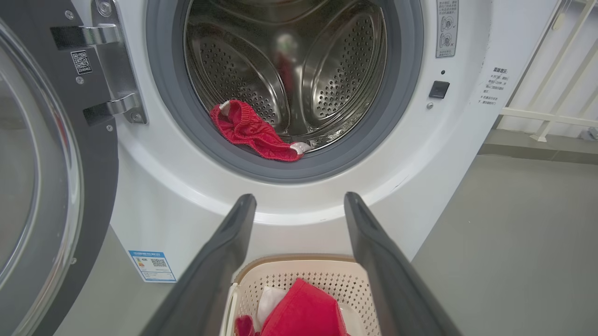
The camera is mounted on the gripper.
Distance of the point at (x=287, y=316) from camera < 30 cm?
Nope

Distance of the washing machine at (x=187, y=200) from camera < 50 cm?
Yep

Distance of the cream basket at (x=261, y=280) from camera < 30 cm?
Nope

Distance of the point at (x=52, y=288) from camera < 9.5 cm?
Nope

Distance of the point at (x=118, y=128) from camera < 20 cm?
Nope

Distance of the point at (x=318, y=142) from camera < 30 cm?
Nope

